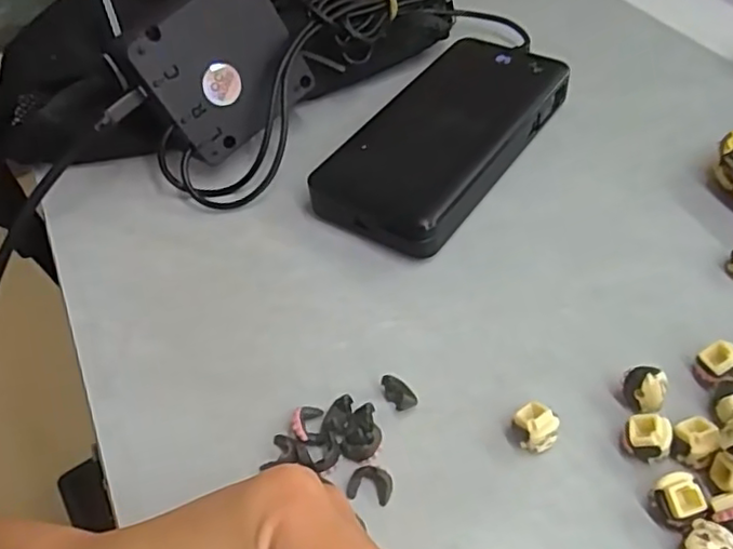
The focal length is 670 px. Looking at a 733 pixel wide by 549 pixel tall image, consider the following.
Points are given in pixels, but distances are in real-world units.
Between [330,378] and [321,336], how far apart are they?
0.023 metres

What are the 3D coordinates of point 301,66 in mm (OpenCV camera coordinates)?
(-35, -111, 358)

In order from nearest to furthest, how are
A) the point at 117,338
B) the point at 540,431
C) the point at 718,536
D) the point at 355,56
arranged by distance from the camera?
the point at 718,536
the point at 540,431
the point at 117,338
the point at 355,56

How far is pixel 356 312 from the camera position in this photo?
30.3 centimetres

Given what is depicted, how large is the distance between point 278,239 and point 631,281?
16.9cm

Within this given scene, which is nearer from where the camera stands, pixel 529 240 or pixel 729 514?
pixel 729 514

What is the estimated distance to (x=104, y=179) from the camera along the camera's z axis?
38.3cm

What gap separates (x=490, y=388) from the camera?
0.269m

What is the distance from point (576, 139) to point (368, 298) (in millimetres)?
153

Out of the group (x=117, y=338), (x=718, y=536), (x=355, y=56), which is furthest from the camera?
(x=355, y=56)

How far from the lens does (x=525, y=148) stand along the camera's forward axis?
36.1 centimetres

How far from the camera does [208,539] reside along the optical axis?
173 mm

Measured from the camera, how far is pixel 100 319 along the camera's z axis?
31.1 cm

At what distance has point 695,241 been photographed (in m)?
0.314

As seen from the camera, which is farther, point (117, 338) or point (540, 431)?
point (117, 338)

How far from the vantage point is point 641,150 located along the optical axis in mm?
360

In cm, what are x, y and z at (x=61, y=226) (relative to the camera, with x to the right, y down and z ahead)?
(-16.2, -2.6, 35.5)

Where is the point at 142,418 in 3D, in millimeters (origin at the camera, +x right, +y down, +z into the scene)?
(-91, 59, 272)

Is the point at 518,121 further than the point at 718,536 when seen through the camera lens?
Yes

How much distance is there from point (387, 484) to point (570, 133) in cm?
22.5

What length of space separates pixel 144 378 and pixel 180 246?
0.256 ft

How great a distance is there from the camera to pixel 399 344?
28.8 cm

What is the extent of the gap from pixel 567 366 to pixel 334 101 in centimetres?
22.9
